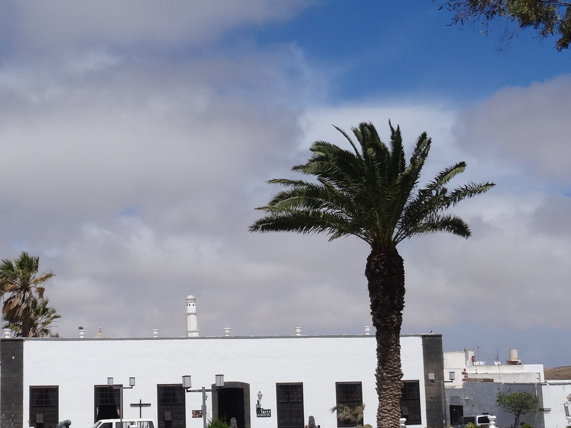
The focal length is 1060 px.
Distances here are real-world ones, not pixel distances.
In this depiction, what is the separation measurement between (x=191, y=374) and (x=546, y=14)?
113 feet

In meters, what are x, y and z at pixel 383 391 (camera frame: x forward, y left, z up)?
(27.70, -2.47, -4.56)

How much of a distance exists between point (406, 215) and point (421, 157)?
1.47 meters

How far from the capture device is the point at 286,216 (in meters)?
27.7

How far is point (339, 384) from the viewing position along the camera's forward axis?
49.4 m

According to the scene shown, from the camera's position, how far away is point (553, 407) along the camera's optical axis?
186 feet

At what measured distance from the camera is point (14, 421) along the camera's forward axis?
150 feet

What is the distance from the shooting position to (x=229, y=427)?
144 ft

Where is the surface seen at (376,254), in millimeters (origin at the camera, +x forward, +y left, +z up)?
(27307, -2267, -1032)

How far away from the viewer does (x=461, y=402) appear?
6392 cm

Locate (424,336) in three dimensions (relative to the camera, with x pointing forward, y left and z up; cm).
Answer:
(5096, -645, -579)

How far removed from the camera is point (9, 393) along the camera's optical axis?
45.9 meters

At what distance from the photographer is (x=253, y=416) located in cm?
4842

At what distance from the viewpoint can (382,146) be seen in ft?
87.0
